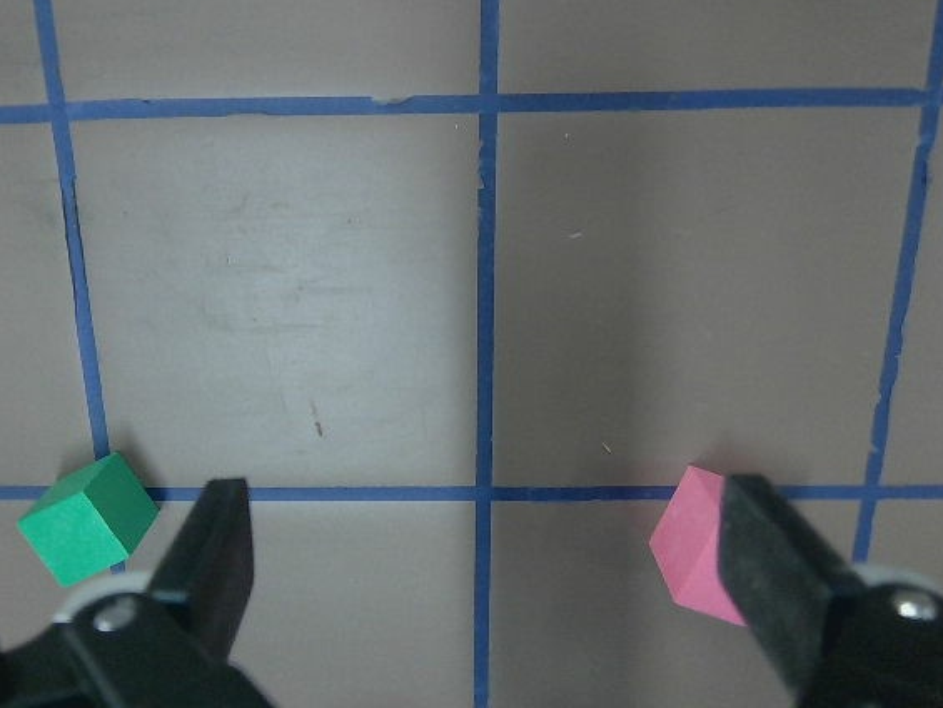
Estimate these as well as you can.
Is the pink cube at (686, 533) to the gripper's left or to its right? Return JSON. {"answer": "right"}
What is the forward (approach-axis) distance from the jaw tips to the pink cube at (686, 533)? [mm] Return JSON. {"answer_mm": 268}
